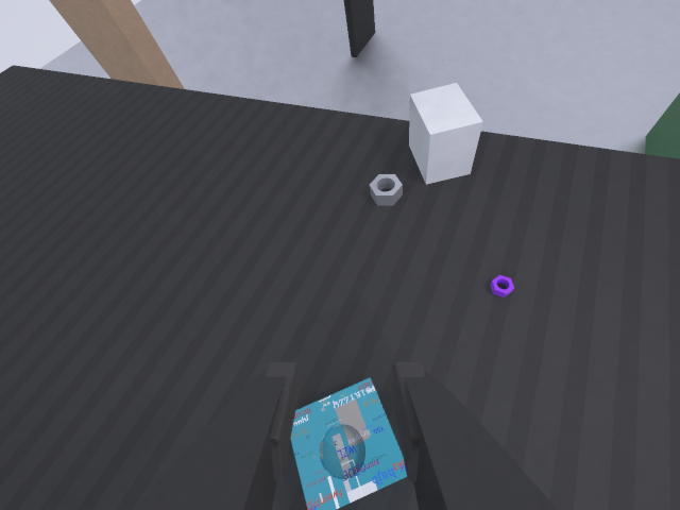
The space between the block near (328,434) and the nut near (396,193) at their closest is 19.3 centimetres.
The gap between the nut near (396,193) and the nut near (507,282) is 13.2 centimetres.
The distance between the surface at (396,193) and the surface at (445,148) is 6.7 centimetres.
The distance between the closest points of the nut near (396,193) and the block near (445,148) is 3.1 centimetres.
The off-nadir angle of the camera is 33°.
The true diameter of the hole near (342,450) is 3.0 centimetres.
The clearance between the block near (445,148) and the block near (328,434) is 22.9 centimetres.
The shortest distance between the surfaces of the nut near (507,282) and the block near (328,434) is 13.4 centimetres.
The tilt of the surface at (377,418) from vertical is 90°.
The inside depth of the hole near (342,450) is 0.9 centimetres.
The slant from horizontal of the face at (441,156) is 90°.
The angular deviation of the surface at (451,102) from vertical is 90°.
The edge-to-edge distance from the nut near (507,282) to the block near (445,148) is 13.3 centimetres.
